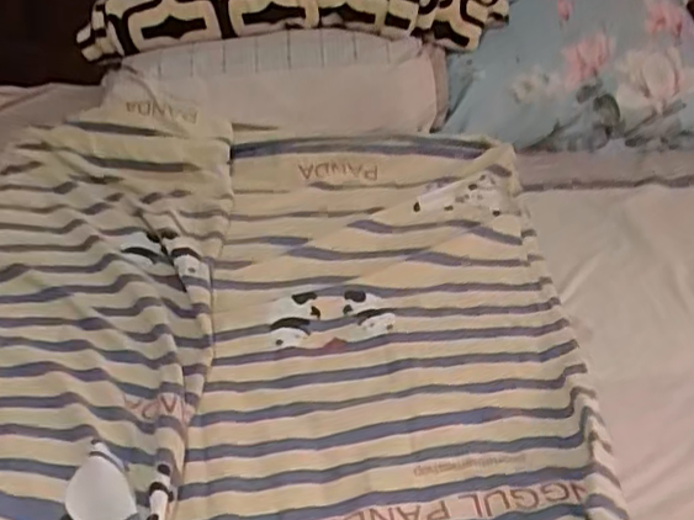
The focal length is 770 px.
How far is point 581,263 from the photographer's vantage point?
44.83 inches

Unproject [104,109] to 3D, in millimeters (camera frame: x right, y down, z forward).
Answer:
(-418, -260, 1327)

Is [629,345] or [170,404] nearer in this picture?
[170,404]

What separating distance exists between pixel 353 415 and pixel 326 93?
2.001 feet

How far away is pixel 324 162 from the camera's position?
4.215 ft

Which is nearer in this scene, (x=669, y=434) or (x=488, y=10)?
(x=669, y=434)

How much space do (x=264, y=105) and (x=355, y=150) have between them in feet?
0.558

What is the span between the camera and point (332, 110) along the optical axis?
129.4 centimetres

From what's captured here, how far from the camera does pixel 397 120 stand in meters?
1.319

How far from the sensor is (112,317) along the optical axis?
0.998m

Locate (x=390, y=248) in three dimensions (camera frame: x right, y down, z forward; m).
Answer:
(0.063, -0.017, 1.134)

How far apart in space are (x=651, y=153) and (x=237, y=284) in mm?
821

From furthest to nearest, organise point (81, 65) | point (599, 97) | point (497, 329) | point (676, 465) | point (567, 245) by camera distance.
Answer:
point (81, 65), point (599, 97), point (567, 245), point (497, 329), point (676, 465)

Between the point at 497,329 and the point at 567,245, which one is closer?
the point at 497,329

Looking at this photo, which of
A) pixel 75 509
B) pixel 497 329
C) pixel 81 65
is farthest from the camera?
pixel 81 65

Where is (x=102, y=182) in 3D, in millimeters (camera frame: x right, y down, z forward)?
(-396, -125, 1254)

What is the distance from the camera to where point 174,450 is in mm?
813

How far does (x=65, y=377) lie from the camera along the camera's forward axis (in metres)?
0.903

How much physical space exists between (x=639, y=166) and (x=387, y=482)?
88.4cm

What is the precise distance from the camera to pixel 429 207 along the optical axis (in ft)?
3.927

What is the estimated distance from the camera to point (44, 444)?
82.5 centimetres

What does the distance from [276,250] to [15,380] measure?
384 millimetres

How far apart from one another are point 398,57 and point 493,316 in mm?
524
